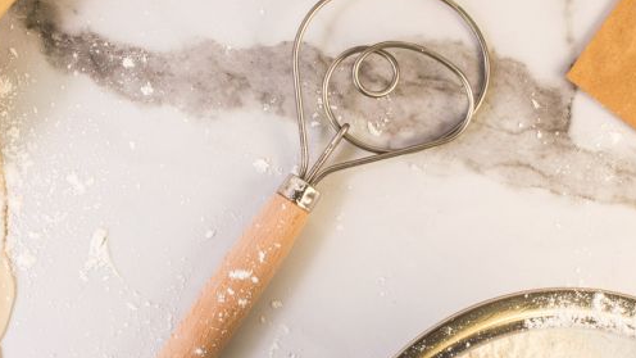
Along the camera's viewing axis, the dough whisk at (239, 282) is 0.531 meters out.
The camera is separated from the stainless steel wire whisk head at (357, 62) by 0.552 meters.
The distance from the camera to point (509, 49) is 0.557 meters.
The camera is separated from point (345, 157) by 0.559 meters.
The camera sees point (528, 226) at a depth of 0.557 meters.
Point (543, 270) lies at roughly 0.557 meters from the camera.
